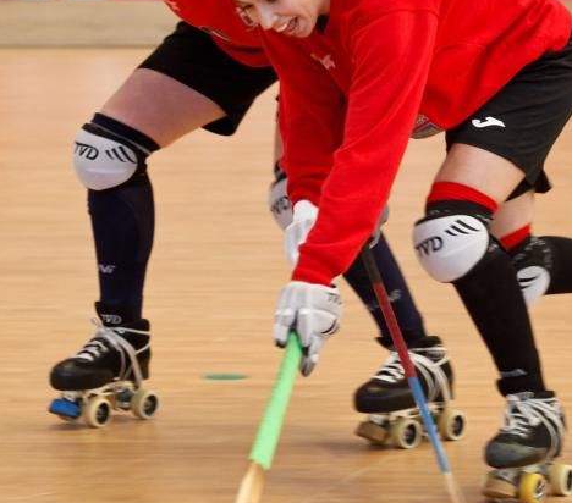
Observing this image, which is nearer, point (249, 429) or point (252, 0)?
point (252, 0)

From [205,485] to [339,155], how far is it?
0.99 m

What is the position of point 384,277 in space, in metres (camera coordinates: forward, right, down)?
(7.08, 0.20, 0.05)

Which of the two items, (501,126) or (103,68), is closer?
(501,126)

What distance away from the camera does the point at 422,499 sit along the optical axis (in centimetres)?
626

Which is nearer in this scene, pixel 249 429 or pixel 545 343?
pixel 249 429

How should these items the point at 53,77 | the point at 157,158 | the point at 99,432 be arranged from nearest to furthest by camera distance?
the point at 99,432 → the point at 157,158 → the point at 53,77

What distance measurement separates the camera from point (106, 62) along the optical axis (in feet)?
58.1

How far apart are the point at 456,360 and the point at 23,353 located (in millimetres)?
1030

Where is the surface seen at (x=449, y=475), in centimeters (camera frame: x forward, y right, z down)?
(589, 28, 38)

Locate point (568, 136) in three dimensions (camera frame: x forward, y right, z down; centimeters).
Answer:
(1409, 114, -47)

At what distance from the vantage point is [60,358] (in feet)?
26.7

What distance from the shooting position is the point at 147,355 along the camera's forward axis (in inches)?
292

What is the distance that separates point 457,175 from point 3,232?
4.75m

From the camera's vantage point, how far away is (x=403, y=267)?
1001 cm

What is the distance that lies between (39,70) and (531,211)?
10.7 m

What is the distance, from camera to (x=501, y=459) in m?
6.11

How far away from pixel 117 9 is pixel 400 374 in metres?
12.1

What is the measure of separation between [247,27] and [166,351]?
5.55 ft

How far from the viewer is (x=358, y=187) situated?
5.59 m

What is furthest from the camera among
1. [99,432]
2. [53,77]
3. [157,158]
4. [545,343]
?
[53,77]

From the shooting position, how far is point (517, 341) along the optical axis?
6.18 meters

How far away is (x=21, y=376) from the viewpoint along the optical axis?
7.88m
